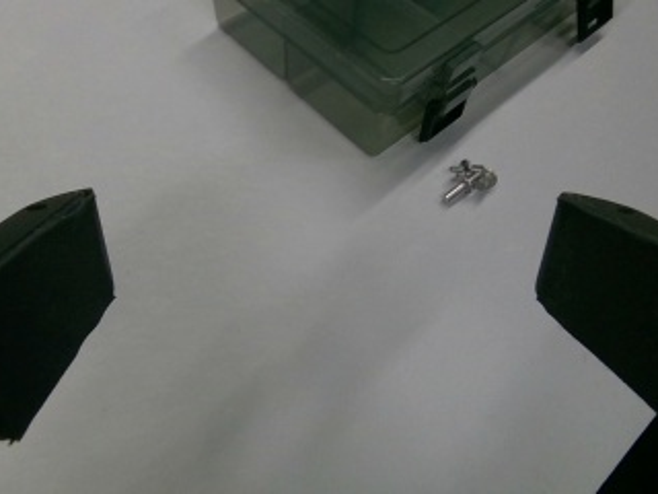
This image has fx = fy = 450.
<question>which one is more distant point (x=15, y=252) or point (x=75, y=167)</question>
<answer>point (x=75, y=167)</answer>
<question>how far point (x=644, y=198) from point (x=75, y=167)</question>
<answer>26.2 centimetres</answer>
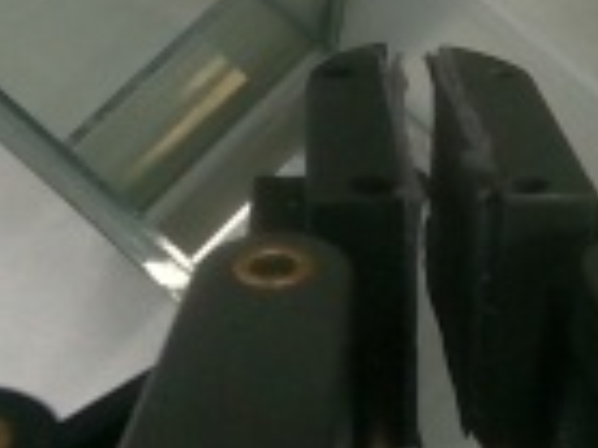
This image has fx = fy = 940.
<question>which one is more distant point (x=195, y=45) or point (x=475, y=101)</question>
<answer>point (x=195, y=45)</answer>
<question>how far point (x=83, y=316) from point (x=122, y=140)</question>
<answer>3.6 centimetres</answer>
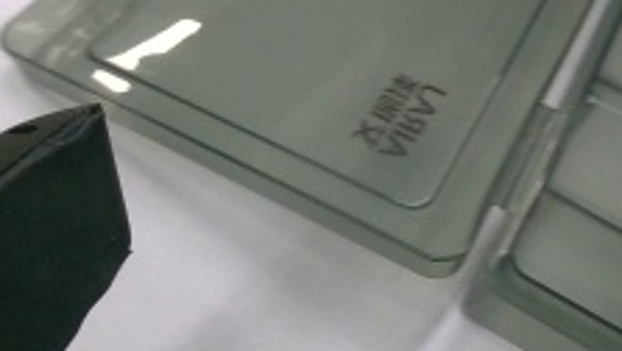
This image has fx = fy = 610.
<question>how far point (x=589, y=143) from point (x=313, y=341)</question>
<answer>10.0 centimetres</answer>
